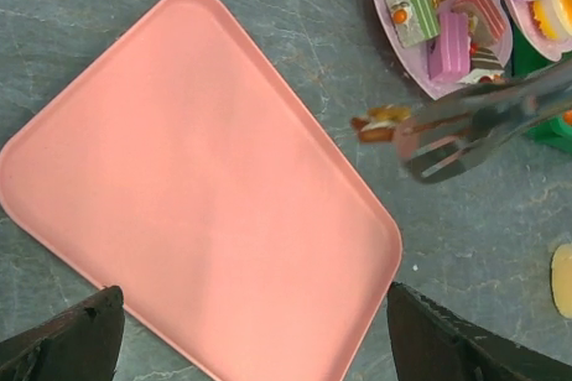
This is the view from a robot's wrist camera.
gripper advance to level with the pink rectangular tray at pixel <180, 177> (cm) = 18
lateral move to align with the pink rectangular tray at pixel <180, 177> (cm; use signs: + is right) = -5
